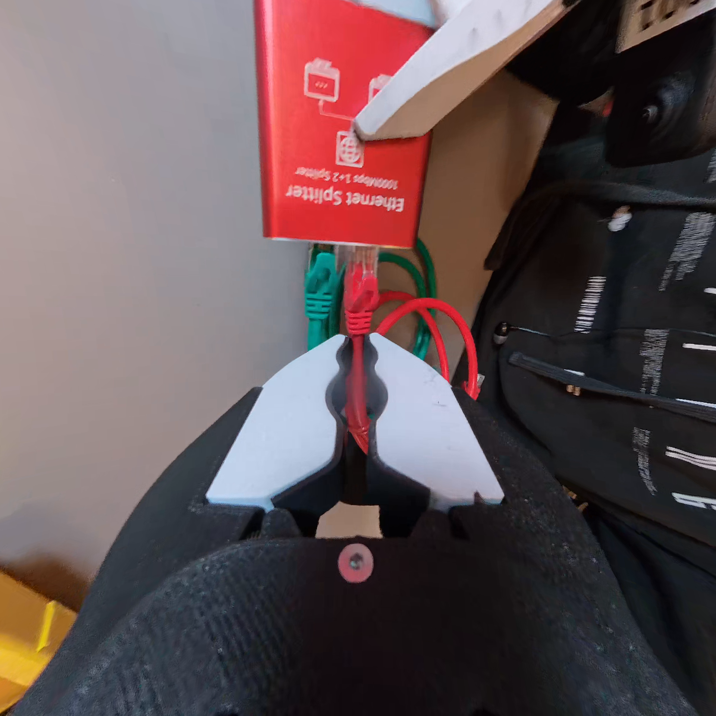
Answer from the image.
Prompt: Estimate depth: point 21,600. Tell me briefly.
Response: 150mm from the camera.

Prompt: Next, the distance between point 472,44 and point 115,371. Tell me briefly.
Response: Roughly 198mm.

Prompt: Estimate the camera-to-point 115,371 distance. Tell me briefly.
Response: Somewhere near 159mm.

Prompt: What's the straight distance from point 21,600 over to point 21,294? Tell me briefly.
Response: Somewhere around 152mm.

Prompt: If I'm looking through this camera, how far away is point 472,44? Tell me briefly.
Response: Approximately 77mm.

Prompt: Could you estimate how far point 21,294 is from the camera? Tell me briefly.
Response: I'd say 129mm.

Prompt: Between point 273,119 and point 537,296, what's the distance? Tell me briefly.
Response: It comes to 268mm.

